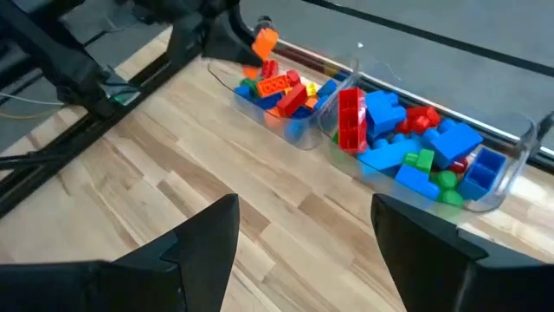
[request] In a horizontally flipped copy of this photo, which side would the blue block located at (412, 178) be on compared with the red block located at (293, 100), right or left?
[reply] left
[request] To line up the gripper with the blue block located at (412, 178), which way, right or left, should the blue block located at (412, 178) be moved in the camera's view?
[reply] left
